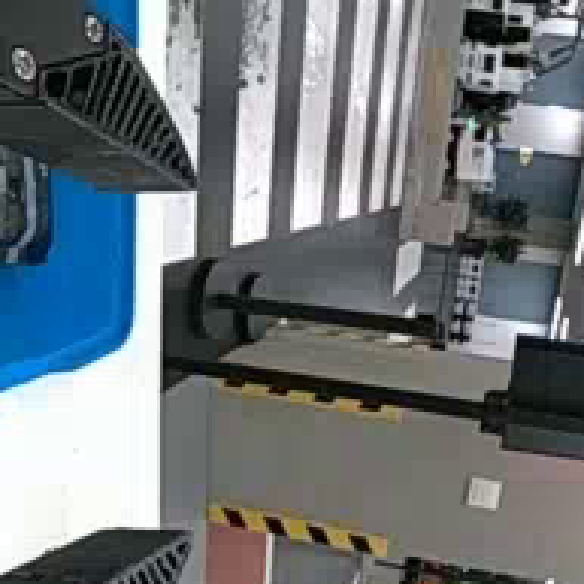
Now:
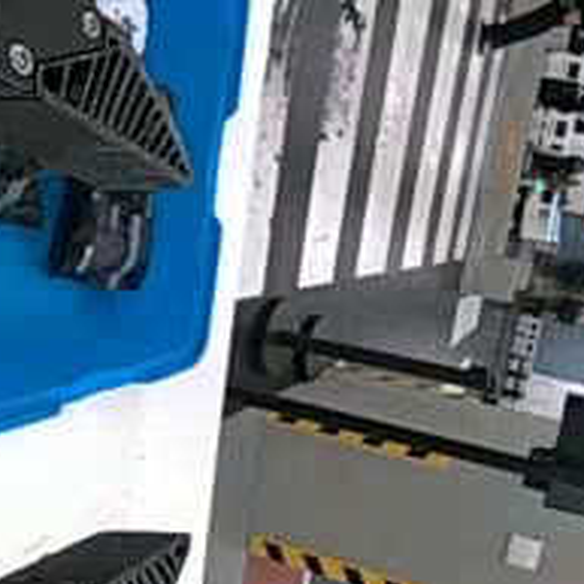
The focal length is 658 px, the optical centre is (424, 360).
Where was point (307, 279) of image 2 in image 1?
[240, 237]
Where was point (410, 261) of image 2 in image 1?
[346, 210]
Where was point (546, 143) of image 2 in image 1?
[475, 79]
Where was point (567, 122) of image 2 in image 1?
[495, 56]
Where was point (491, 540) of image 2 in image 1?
[452, 485]
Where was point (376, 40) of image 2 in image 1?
out of view
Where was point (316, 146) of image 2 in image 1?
[236, 94]
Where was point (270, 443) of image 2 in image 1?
[218, 410]
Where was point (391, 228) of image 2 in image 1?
[324, 177]
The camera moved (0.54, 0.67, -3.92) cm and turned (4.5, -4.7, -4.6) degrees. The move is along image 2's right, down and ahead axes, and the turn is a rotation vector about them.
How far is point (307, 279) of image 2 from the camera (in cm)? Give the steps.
Same point in image 1: (240, 237)
Lens distortion: small
With the camera's turn undone = (240, 237) rotated by (-4.5, 4.7, 4.6) degrees = (307, 280)
Disparity in y = 280 - 279 = 1 px, too small to triangulate
Estimated depth ~ 290.3 cm
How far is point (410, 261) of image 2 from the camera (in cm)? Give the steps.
Same point in image 1: (346, 210)
Lens distortion: small
With the camera's turn undone = (346, 210) rotated by (-4.5, 4.7, 4.6) degrees = (411, 261)
Disparity in x = 411 - 410 = 1 px, too small to triangulate
Estimated depth ~ 460.1 cm
